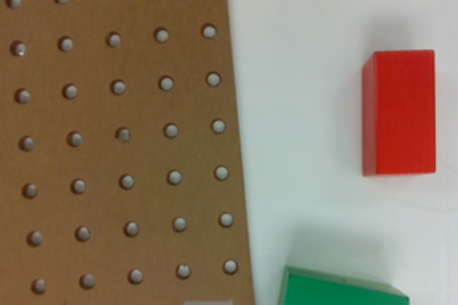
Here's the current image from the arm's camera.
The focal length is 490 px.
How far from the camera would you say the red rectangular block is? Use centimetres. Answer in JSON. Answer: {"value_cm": 23.0}
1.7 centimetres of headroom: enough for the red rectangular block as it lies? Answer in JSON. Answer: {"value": false}
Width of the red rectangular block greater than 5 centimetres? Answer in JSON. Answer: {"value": false}
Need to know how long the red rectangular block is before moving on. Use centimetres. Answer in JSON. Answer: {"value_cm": 5.7}
